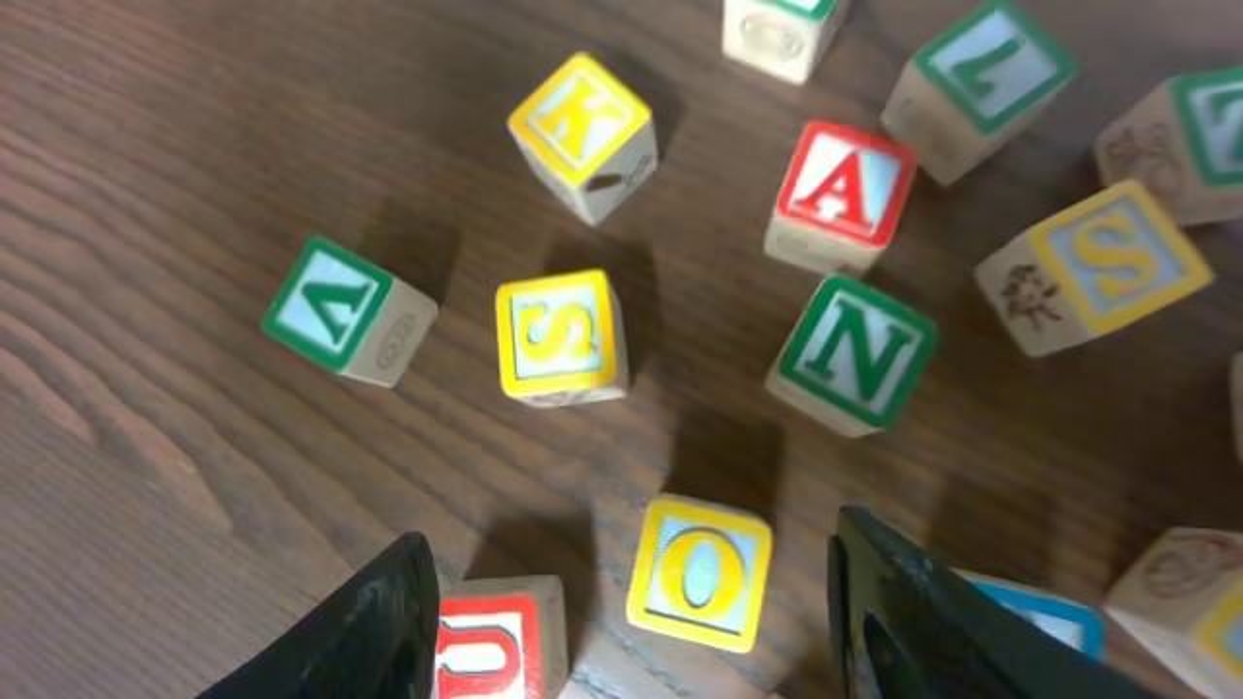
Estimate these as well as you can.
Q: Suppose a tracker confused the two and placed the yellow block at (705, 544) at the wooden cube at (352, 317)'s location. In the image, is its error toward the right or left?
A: left
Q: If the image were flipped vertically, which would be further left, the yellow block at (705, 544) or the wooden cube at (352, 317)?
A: the wooden cube
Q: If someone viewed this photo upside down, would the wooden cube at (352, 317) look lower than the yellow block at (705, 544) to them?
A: yes
